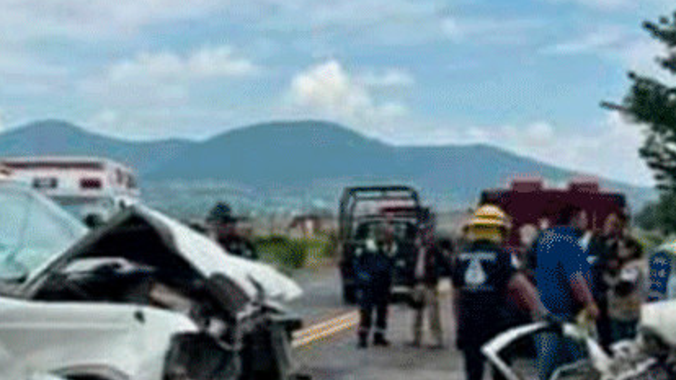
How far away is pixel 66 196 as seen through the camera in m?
18.6

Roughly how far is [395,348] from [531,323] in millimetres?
8854

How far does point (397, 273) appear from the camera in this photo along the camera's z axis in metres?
25.1

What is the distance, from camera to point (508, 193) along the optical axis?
84.0 feet

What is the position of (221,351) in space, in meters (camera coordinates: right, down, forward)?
(-0.56, 0.78, 7.42)

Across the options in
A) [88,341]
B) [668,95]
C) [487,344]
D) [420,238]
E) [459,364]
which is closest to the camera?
[88,341]

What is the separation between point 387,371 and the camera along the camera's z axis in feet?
55.3

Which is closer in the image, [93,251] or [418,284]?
[93,251]

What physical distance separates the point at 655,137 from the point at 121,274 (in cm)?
4713

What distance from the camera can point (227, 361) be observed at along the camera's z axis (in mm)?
7465

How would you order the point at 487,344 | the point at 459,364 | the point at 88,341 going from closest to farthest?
the point at 88,341, the point at 487,344, the point at 459,364

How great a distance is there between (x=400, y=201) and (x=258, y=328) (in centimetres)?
2105

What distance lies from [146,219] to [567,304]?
5.29 metres

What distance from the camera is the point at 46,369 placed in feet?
23.4

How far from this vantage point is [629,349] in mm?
9574

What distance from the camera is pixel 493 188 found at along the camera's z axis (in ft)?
86.5

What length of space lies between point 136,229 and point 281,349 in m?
1.19

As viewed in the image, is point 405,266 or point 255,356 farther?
point 405,266

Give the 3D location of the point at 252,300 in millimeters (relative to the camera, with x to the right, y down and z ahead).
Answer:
(-442, 572, 7959)

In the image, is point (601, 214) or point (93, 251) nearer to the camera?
point (93, 251)

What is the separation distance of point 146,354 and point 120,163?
54.3 ft

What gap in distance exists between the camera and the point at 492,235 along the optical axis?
10.8m

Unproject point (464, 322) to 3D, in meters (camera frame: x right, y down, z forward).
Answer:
(0.89, 0.93, 10.85)
